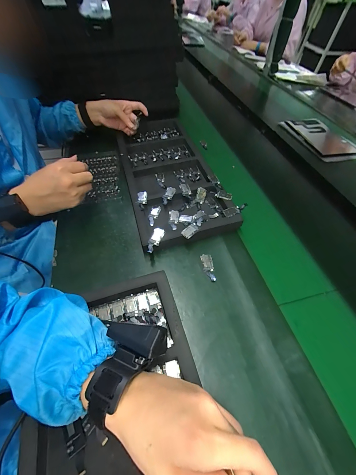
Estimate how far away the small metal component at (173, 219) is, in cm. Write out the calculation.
Edge pixels: (174, 210), (173, 230)
True span: about 4.7 cm
Apparent span = sqrt((174 - 173)^2 + (230 - 210)^2) = 20 px
Focal length: about 200 px
Depth = focal length * true span / apparent span = 200 * 4.7 / 20 = 47.0 cm
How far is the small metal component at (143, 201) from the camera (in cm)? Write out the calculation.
Edge pixels: (142, 191), (142, 209)
True span: about 4.3 cm
Apparent span = 209 - 191 = 18 px
Depth = focal length * true span / apparent span = 200 * 4.3 / 18 = 47.8 cm
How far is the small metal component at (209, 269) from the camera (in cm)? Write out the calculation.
Edge pixels: (205, 254), (212, 282)
True span: about 5.7 cm
Apparent span = sqrt((212 - 205)^2 + (282 - 254)^2) = 29 px
Depth = focal length * true span / apparent span = 200 * 5.7 / 29 = 39.3 cm
